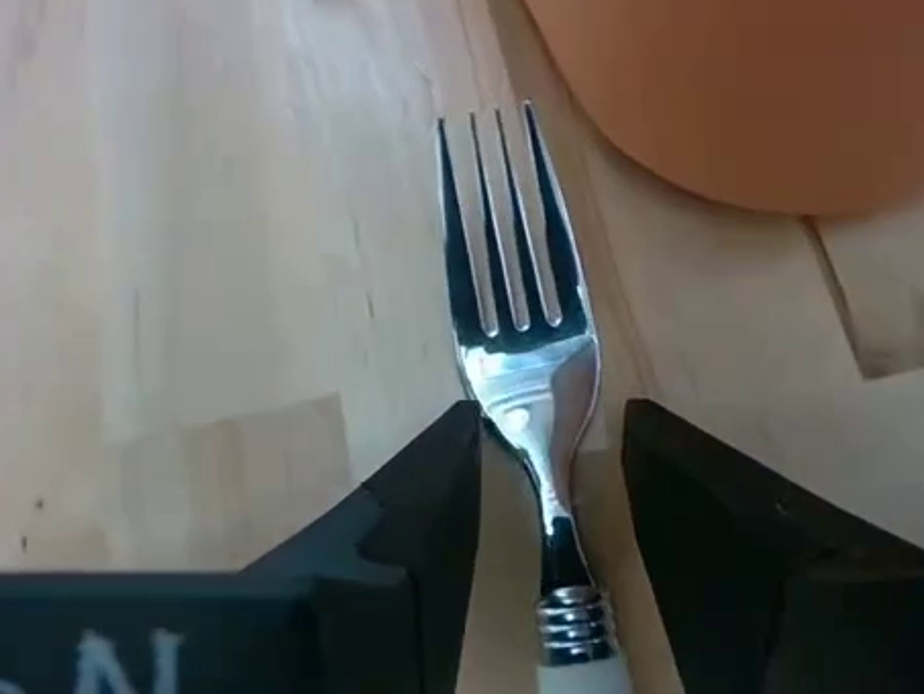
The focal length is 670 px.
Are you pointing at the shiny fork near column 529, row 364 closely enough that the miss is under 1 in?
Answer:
Yep.
